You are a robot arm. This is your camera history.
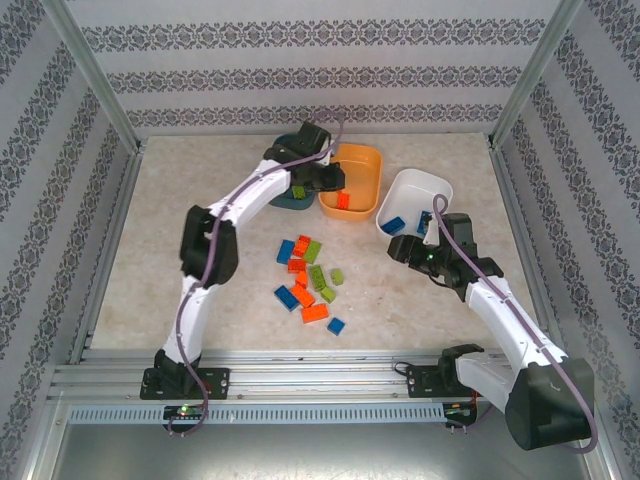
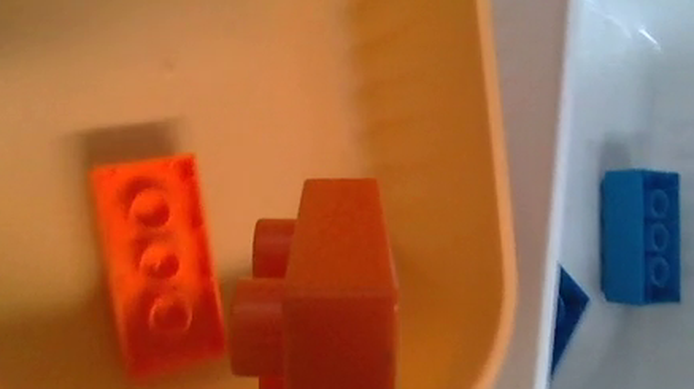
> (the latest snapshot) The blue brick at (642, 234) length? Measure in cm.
6.4 cm.
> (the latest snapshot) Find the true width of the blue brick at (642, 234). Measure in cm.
3.9 cm.
